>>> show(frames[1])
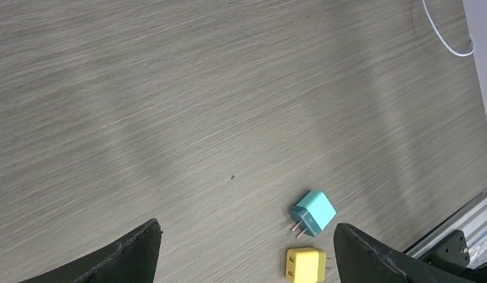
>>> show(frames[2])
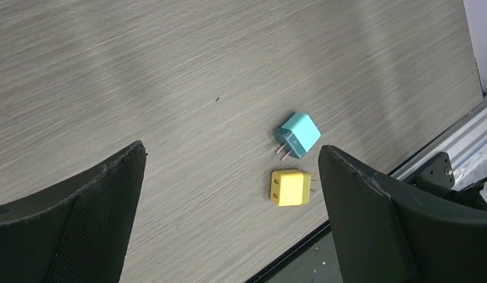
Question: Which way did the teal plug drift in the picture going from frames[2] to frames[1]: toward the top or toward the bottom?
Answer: toward the bottom

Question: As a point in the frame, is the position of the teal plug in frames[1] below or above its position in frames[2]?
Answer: below

